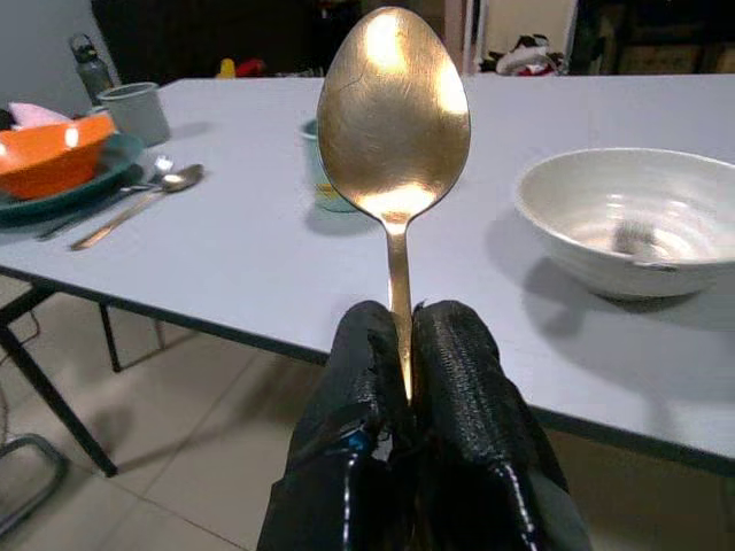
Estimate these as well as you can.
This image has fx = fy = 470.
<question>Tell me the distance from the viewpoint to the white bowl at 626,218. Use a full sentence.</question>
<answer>Looking through the camera, the white bowl at 626,218 is about 0.361 m away.</answer>
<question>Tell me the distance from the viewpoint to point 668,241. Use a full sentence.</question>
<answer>Looking through the camera, point 668,241 is about 0.343 m away.</answer>
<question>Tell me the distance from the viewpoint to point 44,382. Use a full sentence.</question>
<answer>Looking through the camera, point 44,382 is about 0.879 m away.</answer>
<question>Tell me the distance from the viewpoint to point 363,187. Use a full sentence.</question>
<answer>Looking through the camera, point 363,187 is about 0.133 m away.</answer>
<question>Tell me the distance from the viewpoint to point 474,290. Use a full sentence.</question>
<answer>Looking through the camera, point 474,290 is about 0.356 m away.</answer>
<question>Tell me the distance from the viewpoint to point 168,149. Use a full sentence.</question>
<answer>Looking through the camera, point 168,149 is about 0.685 m away.</answer>
